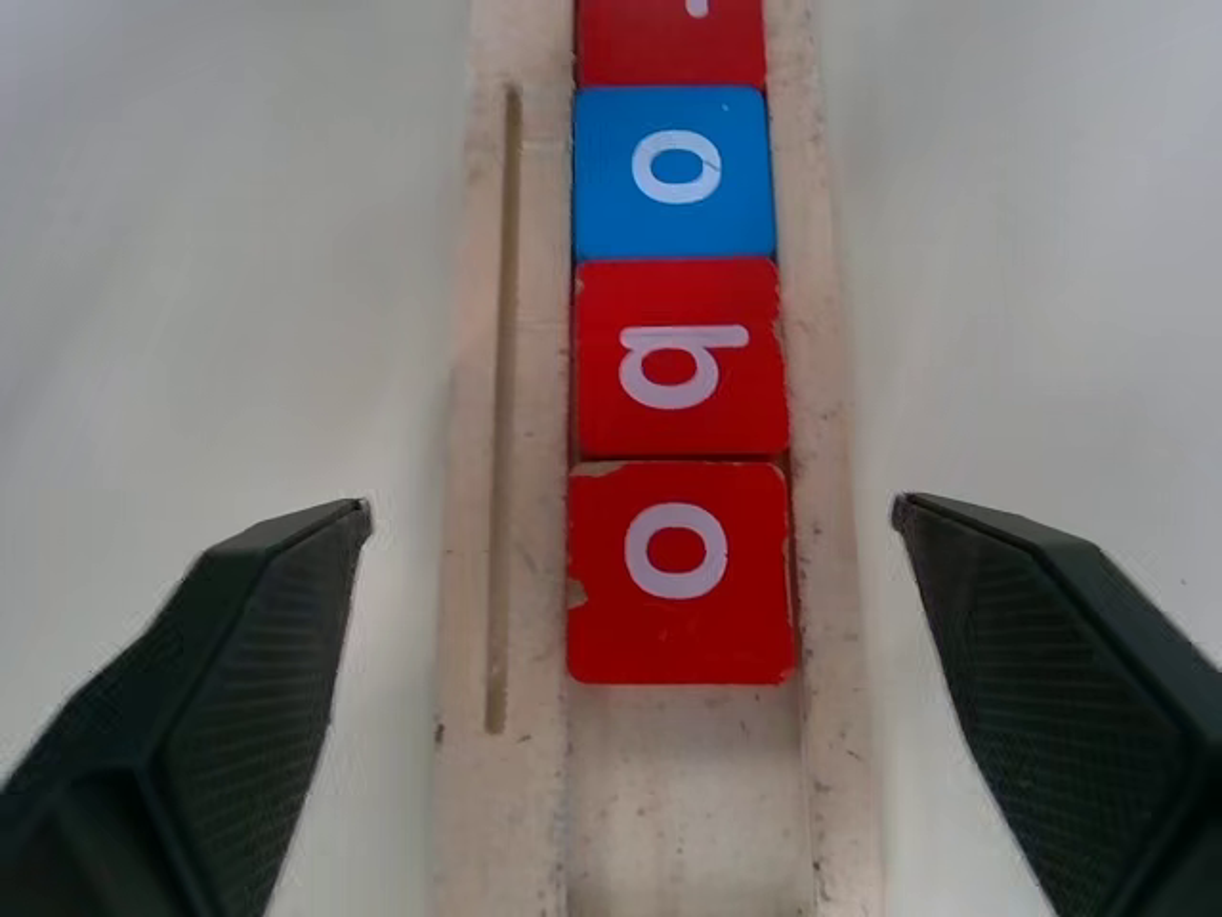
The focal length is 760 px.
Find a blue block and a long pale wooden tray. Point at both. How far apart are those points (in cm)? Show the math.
Blue block: at (684, 191), depth: about 11.5 cm
Long pale wooden tray: at (592, 801), depth: about 10.5 cm
Difference in the image plane: about 9.0 cm
Depth difference = 11.5 - 10.5 = 1.0 cm
Straight-line distance = sqrt(difference in the image plane^2 + depth difference^2) = sqrt(9.0^2 + 1.0^2) = 9.1 cm
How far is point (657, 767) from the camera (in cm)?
10.6
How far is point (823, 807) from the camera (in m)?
0.100
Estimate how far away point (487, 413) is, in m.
0.112
